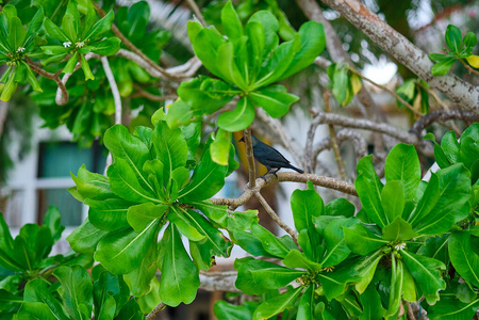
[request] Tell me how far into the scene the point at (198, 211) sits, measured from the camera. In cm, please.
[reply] 121.5 centimeters
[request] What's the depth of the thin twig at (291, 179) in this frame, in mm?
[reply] 1342 millimeters
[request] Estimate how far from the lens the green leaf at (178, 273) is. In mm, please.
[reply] 1182 millimeters
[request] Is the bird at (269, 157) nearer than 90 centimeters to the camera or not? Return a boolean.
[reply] false
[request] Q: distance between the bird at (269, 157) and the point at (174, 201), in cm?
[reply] 29.7 centimeters
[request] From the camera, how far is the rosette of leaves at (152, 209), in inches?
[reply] 44.4 inches
